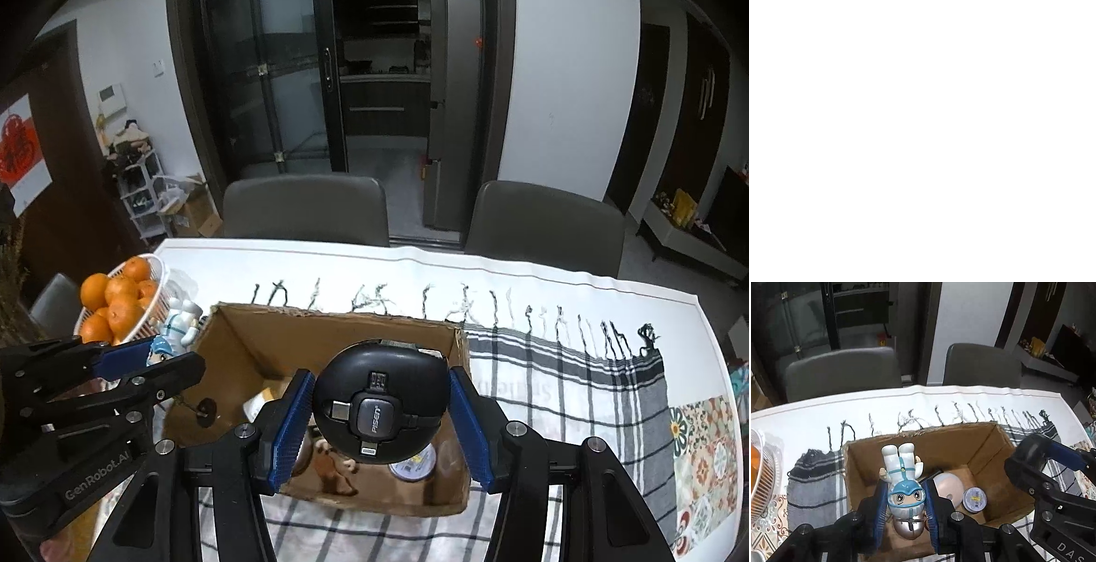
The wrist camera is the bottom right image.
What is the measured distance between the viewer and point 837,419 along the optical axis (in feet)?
1.31

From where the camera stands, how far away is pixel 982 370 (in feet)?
1.93

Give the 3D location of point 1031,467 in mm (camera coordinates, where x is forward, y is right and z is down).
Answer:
(106, 82, 31)

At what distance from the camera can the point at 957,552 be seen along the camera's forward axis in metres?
0.06

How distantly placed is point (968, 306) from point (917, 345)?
59.3 cm

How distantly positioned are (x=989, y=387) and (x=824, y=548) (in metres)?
0.62

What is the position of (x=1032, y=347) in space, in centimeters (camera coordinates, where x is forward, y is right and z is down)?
(202.0, 166.4, -117.0)

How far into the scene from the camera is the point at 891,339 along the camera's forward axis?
4.605 ft

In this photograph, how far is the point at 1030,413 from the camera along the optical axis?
0.54 meters

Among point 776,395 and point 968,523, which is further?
point 776,395

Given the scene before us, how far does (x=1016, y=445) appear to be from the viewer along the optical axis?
16.92 inches

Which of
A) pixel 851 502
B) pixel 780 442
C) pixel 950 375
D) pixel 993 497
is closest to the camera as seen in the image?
pixel 851 502

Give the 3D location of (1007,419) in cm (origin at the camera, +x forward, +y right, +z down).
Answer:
(48.8, 26.2, -1.3)

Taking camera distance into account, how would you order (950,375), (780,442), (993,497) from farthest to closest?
(950,375) → (780,442) → (993,497)

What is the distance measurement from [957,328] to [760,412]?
1.35 m

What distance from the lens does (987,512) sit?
11.39 inches

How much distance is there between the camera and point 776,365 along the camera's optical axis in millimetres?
1025

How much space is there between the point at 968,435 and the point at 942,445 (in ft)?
0.14

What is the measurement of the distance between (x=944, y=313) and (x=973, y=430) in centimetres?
116.0

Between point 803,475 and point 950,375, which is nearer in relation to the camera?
point 803,475

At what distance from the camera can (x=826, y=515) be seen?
25.0cm

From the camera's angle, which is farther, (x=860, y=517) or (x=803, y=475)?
(x=803, y=475)

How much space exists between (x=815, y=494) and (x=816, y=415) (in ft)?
0.73
